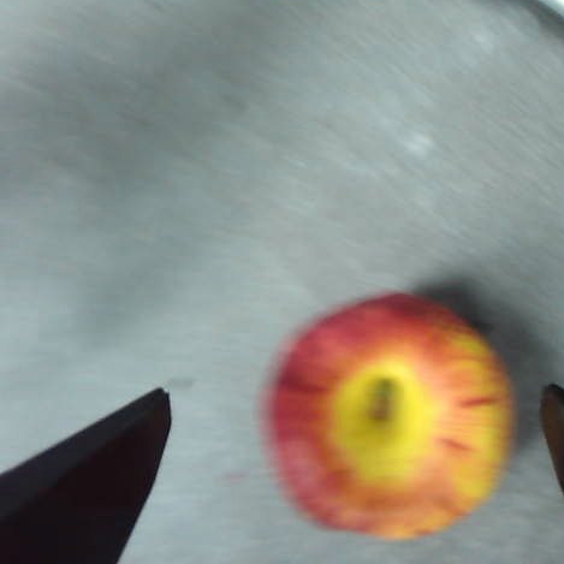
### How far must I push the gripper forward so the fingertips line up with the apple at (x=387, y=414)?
Close to 1.5 centimeters.

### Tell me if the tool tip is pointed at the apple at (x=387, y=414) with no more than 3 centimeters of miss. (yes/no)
Yes

